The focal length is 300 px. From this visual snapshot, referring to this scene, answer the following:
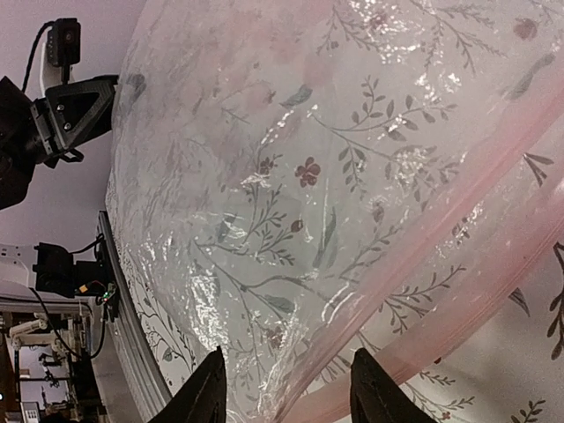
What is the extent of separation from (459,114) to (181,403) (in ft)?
0.443

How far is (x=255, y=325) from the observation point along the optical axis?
0.587 feet

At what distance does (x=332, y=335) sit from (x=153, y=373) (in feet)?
0.959

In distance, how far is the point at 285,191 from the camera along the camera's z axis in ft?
0.562

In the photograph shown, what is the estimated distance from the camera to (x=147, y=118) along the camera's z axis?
1.360 ft

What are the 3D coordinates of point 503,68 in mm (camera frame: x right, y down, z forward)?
(87, -56, 87)

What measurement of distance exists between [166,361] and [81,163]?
53.2 centimetres

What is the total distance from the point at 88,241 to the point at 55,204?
14.2cm

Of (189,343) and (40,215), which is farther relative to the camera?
(40,215)

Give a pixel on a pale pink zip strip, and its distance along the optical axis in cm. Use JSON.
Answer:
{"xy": [469, 318], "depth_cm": 9.2}

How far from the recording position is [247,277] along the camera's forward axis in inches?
7.47

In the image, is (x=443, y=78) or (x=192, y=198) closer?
(x=443, y=78)

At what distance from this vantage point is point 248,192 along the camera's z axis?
0.647ft

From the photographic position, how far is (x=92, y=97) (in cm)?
23.9

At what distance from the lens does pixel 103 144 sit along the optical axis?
59.5cm

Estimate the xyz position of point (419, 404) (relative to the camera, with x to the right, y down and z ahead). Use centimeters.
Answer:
(5.7, 8.1, 9.8)

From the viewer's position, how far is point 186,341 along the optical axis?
246mm
